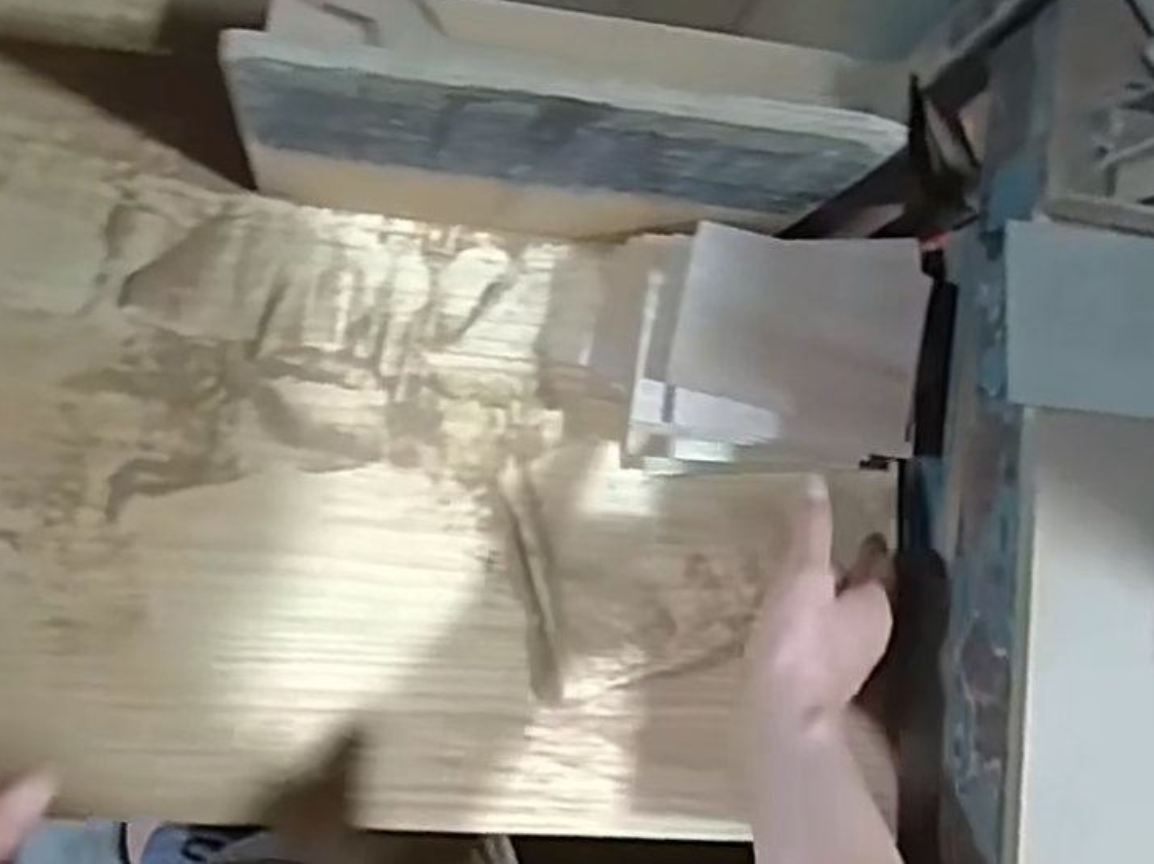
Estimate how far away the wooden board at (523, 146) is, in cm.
60.0
